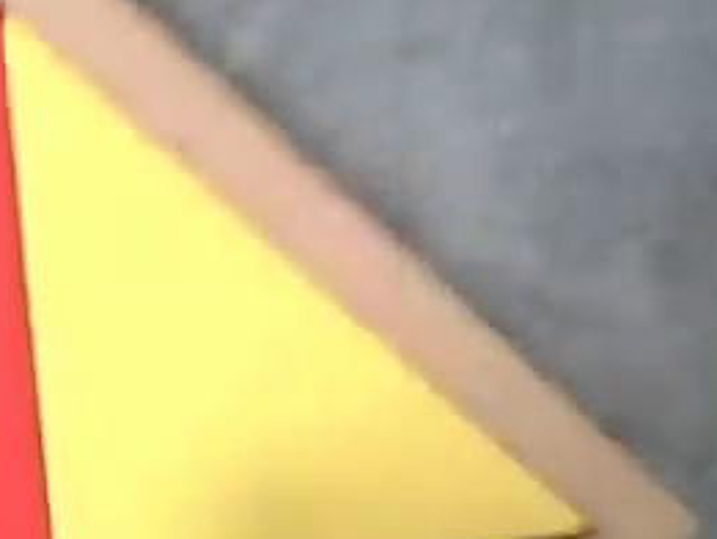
Tell me the distance from the viewpoint to pixel (682, 180).
0.174 meters.
Tell me the distance from the viewpoint to pixel (157, 75).
0.148 meters.
Tell me the distance from the viewpoint to pixel (23, 367).
0.148 meters.
Tell me the distance from the viewpoint to pixel (1, 232).
0.145 meters.
Tell me the distance from the viewpoint to pixel (377, 490).
0.158 meters.
Tell me the distance from the viewpoint to pixel (218, 416).
0.152 meters.
What is the distance between the camera and pixel (61, 350)?
0.147 meters.
